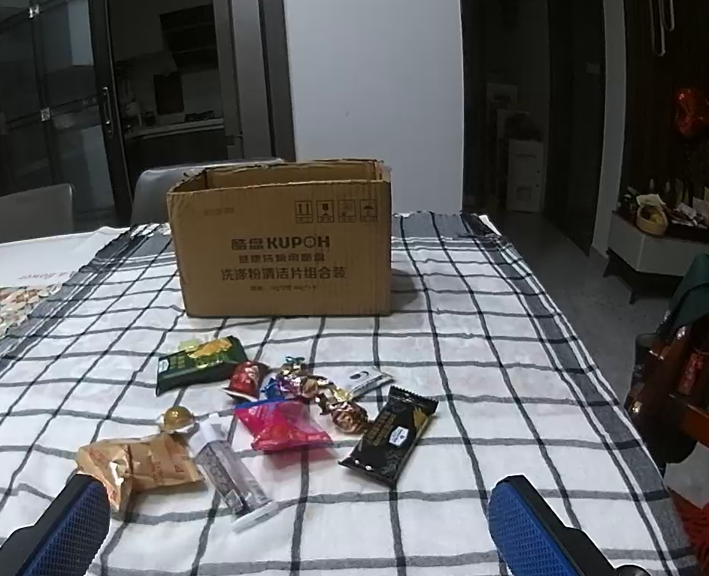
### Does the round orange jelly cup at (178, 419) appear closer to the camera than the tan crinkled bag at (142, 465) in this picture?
No.

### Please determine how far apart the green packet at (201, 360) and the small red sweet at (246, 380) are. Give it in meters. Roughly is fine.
0.06 m.

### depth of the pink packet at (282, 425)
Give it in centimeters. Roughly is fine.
32 cm.

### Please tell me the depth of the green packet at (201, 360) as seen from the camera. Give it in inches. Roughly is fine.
16 in.

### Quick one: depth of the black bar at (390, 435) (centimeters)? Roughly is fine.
33 cm.

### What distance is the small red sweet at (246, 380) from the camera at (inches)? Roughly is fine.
15 in.

